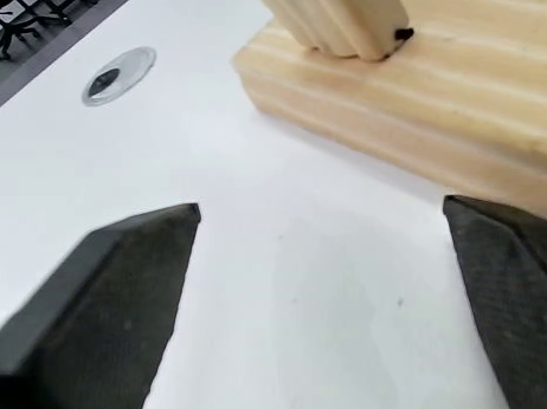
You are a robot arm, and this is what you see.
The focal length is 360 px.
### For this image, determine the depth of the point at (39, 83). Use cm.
Maybe 34.3 cm.

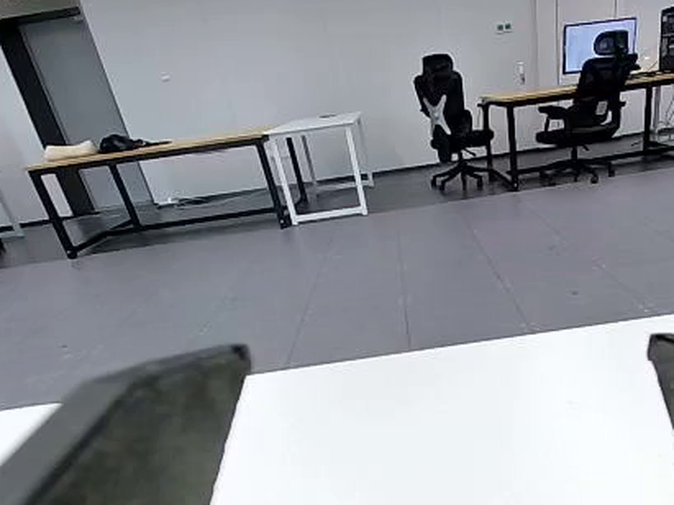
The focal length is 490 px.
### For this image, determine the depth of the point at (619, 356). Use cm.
Maybe 38.0 cm.

